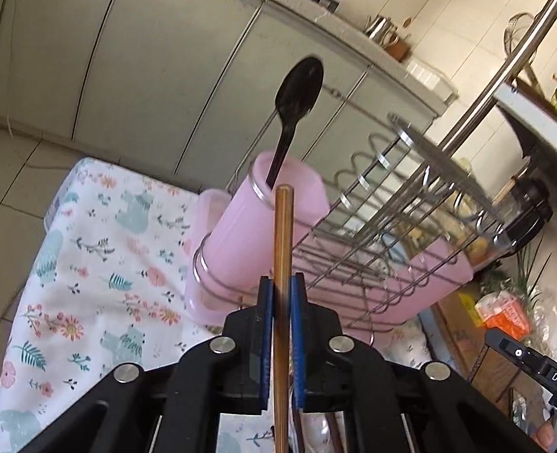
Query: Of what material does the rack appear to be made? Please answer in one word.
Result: Metal
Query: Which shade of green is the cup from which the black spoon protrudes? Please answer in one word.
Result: Pink
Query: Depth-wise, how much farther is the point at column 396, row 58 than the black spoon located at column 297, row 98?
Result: 93.3 cm
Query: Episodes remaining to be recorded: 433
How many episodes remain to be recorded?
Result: There are 433 episodes remaining to be recorded.
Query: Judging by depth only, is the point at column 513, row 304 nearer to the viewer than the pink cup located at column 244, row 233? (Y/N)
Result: N
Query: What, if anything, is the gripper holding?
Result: The gripper is holding a thin, light brown stick upright between its fingers.
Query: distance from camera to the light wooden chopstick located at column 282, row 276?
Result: 12.3 cm
